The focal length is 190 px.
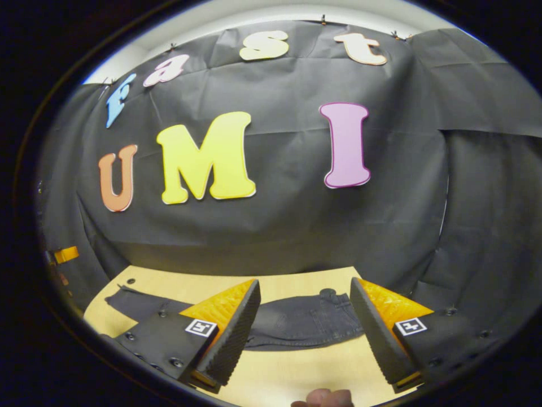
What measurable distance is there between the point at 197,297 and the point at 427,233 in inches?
36.06

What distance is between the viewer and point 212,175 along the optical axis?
55.3cm

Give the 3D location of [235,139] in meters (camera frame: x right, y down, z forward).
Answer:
(-0.120, -0.228, 0.534)

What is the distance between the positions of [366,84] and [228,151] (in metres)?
0.579

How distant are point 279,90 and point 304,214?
1.612 feet

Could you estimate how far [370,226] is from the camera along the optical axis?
57.0 centimetres

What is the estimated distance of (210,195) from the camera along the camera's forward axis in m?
0.566

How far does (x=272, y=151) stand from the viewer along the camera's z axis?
53.7 centimetres

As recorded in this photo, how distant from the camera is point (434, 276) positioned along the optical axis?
50.0 cm

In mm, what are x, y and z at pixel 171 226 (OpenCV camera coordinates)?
(-373, 92, 590)

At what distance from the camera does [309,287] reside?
52.8 cm

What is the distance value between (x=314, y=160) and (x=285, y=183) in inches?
4.82

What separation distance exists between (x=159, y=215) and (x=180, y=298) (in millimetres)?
342

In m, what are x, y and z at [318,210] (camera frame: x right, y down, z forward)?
(0.152, 0.026, 0.561)

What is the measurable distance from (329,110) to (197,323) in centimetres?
64.4

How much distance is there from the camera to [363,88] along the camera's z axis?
473mm

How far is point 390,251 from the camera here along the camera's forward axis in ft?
1.844

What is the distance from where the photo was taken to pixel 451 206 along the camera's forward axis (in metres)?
0.451
